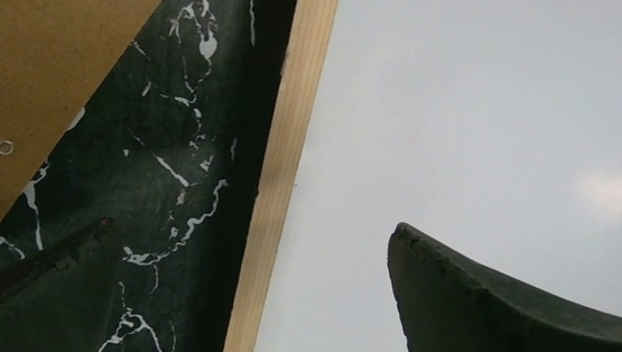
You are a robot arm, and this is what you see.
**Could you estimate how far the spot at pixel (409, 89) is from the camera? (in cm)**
20.2 centimeters

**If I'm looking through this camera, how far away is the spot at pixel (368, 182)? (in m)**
0.214 meters

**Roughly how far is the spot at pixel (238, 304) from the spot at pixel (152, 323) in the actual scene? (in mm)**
38 millimeters

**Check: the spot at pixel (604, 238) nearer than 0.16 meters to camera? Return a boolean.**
false

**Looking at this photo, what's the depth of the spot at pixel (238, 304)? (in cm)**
18.5 centimeters

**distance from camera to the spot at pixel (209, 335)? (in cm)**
21.2 centimeters

